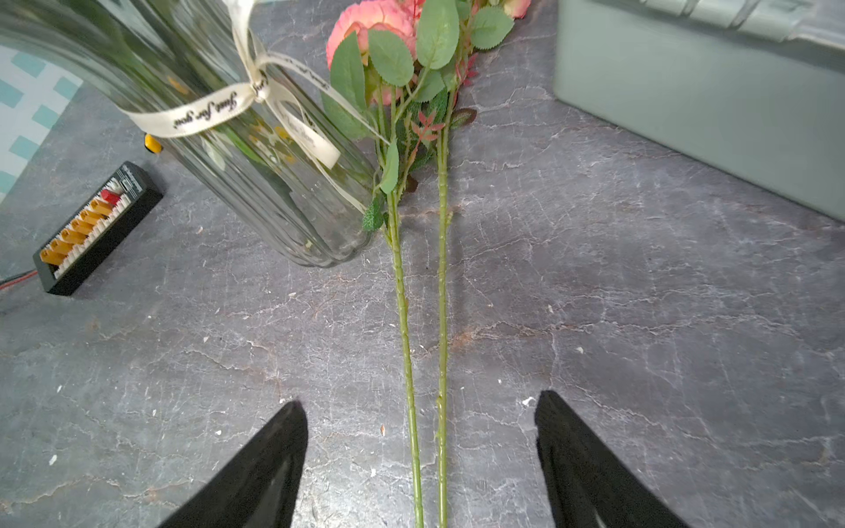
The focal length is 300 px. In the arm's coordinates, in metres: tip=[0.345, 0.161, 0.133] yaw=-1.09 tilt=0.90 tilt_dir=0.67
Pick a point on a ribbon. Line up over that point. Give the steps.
Ribbon: at (198, 116)
Spot straight below the gripper: (456, 409)
Offset right in the picture ~ -0.092 m
Offset up in the picture ~ 0.111 m
Picture right, in the arm's axes = (cos(yaw), sin(yaw)) = (cos(-1.09), sin(-1.09)) = (0.462, -0.887)
Picture up, in the arm's axes = (-sin(yaw), cos(yaw)) = (0.887, 0.462)
Move = offset right * picture right + offset up * picture up = -0.092 * (0.462, -0.887) + 0.111 * (0.887, 0.462) = (0.056, 0.133) m
New position = tip + move = (0.345, 0.161) + (0.056, 0.133) = (0.401, 0.294) m
Distance to move = sqrt(0.056**2 + 0.133**2) = 0.144 m
Already lined up (within 0.02 m)? 0.144 >= 0.02, so no
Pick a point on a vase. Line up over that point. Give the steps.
Vase: at (154, 52)
Spot straight below the gripper: (456, 409)
Offset right in the picture ~ -0.089 m
Offset up in the picture ~ 0.116 m
Picture right, in the arm's axes = (cos(yaw), sin(yaw)) = (cos(-1.09), sin(-1.09)) = (0.462, -0.887)
Picture up, in the arm's axes = (-sin(yaw), cos(yaw)) = (0.887, 0.462)
Move = offset right * picture right + offset up * picture up = -0.089 * (0.462, -0.887) + 0.116 * (0.887, 0.462) = (0.062, 0.133) m
New position = tip + move = (0.345, 0.161) + (0.062, 0.133) = (0.407, 0.294) m
Distance to move = sqrt(0.062**2 + 0.133**2) = 0.147 m
Already lined up (within 0.02 m)? 0.147 >= 0.02, so no
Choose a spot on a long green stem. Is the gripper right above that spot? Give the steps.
Long green stem: at (444, 134)
Spot straight below the gripper: (456, 409)
Offset right in the picture ~ 0.001 m
Offset up in the picture ~ 0.206 m
Picture right, in the arm's axes = (cos(yaw), sin(yaw)) = (cos(-1.09), sin(-1.09)) = (0.462, -0.887)
Picture up, in the arm's axes = (-sin(yaw), cos(yaw)) = (0.887, 0.462)
Move = offset right * picture right + offset up * picture up = 0.001 * (0.462, -0.887) + 0.206 * (0.887, 0.462) = (0.183, 0.094) m
New position = tip + move = (0.345, 0.161) + (0.183, 0.094) = (0.528, 0.255) m
Distance to move = sqrt(0.183**2 + 0.094**2) = 0.206 m
Lined up (within 0.02 m)? 0.206 >= 0.02, so no
